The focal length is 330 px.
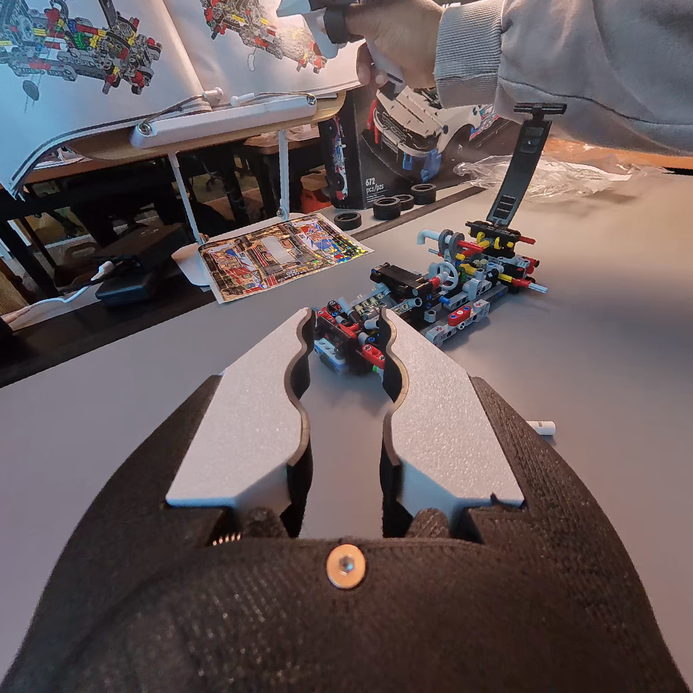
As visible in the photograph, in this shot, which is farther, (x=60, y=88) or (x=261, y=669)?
(x=60, y=88)

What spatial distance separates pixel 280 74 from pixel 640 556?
515 mm

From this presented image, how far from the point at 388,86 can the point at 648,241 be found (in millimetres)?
343

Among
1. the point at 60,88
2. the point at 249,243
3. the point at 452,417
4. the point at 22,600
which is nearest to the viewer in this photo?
the point at 452,417

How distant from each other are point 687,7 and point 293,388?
1.138 feet

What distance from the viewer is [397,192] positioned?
567 millimetres

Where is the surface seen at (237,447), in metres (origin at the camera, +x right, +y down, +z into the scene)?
(-0.024, 0.022, 0.074)

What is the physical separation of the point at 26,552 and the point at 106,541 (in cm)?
19.6

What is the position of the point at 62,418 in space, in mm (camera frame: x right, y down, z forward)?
(-221, 55, 257)

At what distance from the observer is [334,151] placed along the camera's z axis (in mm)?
527

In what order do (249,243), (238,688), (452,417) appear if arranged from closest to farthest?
(238,688), (452,417), (249,243)

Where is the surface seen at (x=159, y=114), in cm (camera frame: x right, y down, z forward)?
(-18.1, -22.6, 31.6)

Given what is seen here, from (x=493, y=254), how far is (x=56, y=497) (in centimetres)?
39.6

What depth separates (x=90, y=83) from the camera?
28.7cm

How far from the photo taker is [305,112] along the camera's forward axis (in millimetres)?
398

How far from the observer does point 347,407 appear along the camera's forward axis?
0.231 metres

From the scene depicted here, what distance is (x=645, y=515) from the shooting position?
15.7cm

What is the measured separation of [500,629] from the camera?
0.145 feet

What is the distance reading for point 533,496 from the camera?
0.064 metres

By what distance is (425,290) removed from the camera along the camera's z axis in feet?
0.814

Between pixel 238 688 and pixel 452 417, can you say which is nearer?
pixel 238 688

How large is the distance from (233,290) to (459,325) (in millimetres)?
257

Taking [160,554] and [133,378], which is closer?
[160,554]
